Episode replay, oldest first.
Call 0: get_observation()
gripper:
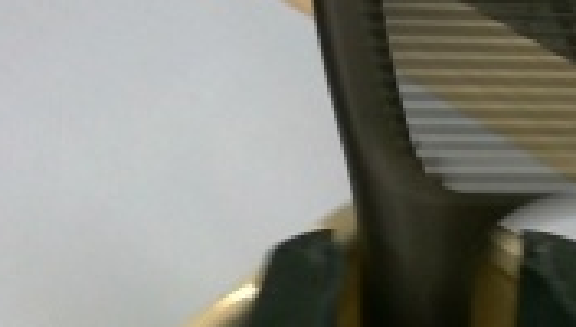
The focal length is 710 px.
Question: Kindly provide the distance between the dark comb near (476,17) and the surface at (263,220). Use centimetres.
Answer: Roughly 18.1cm.

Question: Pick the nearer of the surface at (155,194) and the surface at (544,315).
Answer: Should be the surface at (544,315).

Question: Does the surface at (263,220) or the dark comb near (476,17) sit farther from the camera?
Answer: My answer is the surface at (263,220).

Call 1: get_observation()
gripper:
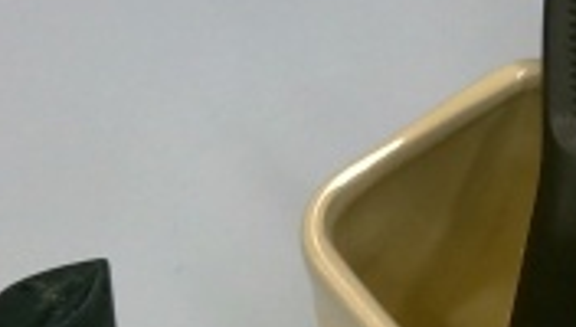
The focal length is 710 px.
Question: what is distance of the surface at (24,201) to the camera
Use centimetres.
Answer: About 31.2cm.

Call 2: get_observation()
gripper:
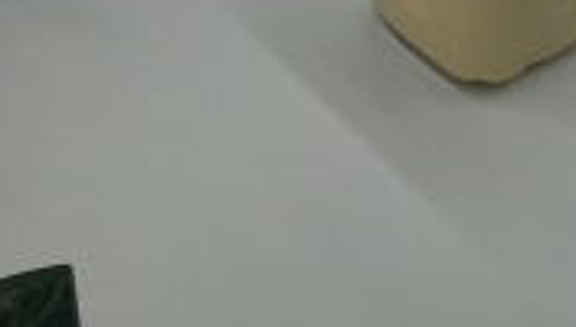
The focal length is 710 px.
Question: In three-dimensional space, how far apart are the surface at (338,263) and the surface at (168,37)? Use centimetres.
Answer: It comes to 14.3cm.

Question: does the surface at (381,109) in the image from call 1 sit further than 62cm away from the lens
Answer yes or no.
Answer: No.

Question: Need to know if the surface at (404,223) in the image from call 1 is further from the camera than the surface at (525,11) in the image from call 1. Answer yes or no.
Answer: No.

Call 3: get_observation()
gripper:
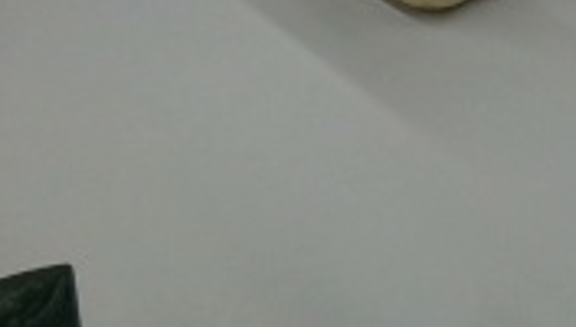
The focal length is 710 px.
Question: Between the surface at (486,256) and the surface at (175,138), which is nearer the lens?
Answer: The surface at (486,256) sits closer.

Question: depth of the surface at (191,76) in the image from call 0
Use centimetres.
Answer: Depth: 32.9cm.

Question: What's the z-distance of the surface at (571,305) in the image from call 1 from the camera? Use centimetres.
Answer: 15.3cm.

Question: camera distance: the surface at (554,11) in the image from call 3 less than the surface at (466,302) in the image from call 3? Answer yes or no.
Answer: No.

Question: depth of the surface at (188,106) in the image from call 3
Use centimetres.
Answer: About 28.1cm.

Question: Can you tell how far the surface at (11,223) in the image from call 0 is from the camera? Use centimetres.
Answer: Approximately 26.8cm.

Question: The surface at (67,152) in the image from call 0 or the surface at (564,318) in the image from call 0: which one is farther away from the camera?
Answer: The surface at (67,152) in the image from call 0.

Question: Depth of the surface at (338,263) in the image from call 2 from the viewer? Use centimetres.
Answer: Around 24.5cm.

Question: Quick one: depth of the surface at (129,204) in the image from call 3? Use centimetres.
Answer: 24.7cm or so.

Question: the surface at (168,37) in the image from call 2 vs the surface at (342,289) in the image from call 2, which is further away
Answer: The surface at (168,37) in the image from call 2, I'd say.

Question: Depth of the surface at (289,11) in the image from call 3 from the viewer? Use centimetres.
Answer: Close to 32.5cm.

